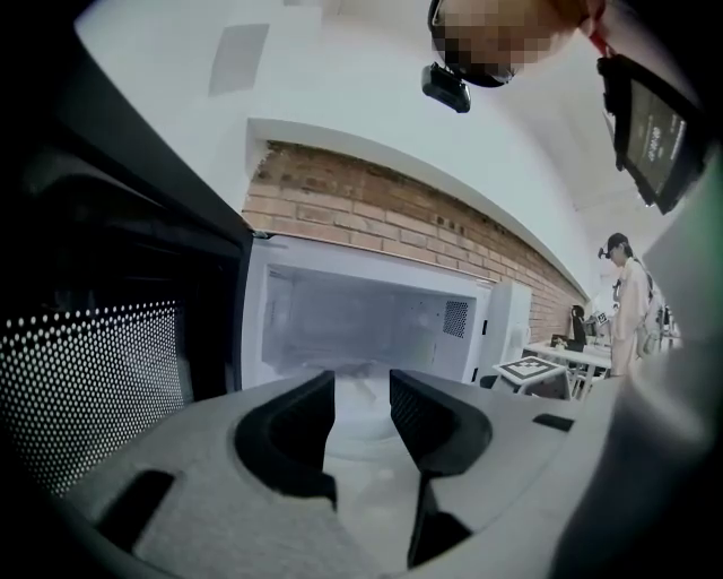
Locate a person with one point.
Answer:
[626, 294]

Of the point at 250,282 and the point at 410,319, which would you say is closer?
the point at 250,282

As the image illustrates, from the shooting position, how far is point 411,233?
0.609 meters

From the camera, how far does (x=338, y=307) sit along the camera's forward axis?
0.449m

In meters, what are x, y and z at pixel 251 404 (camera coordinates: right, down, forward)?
(-0.049, 0.052, 0.059)

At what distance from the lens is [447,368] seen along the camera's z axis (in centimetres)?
25.5

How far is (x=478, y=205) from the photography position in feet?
2.047

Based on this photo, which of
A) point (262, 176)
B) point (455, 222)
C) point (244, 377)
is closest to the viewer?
point (244, 377)

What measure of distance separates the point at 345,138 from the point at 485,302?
1.826 ft

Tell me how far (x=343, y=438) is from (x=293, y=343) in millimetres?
278

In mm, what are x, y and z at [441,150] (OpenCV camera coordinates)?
(283, -482, 473)

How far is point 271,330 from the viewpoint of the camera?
32.8cm

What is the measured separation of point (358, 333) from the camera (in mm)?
462

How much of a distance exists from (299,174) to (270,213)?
16.6 centimetres

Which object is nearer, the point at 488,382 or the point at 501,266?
the point at 488,382

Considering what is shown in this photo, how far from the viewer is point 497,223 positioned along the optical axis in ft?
2.543

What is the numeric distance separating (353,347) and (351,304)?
119mm

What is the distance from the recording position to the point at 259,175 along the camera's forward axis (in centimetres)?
45.2
